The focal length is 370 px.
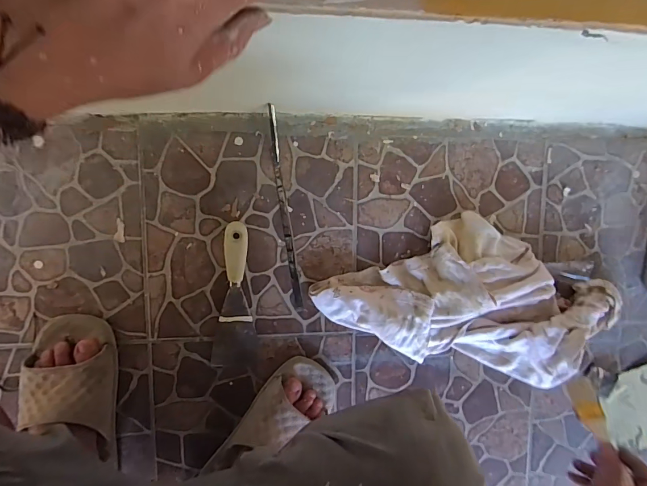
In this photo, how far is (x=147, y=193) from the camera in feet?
1.68

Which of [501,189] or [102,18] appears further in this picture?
[501,189]

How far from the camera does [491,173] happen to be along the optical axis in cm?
56.8

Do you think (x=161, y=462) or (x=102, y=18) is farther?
(x=161, y=462)

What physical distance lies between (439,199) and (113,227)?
0.47 m

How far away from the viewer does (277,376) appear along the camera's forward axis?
0.55 m

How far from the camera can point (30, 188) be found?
0.49 metres

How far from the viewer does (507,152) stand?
22.45 inches

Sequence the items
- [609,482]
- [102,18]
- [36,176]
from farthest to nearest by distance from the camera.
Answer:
[36,176] → [609,482] → [102,18]

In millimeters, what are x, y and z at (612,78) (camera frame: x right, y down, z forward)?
(404, -230, 523)

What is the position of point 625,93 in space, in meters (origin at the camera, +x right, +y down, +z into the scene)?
(0.430, -0.214, 0.532)

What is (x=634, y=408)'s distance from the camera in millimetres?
644

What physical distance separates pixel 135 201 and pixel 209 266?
133mm

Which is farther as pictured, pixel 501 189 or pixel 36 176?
pixel 501 189

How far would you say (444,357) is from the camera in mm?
591

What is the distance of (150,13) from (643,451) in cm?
92.8

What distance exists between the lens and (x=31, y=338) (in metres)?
0.51

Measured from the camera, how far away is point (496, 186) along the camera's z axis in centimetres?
57.2

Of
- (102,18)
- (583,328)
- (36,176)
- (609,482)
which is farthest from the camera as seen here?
(583,328)

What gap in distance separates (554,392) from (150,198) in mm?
698

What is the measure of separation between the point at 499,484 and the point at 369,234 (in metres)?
0.48

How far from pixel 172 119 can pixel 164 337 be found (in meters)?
0.30

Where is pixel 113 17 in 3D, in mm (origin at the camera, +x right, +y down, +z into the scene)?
(-90, -96, 159)
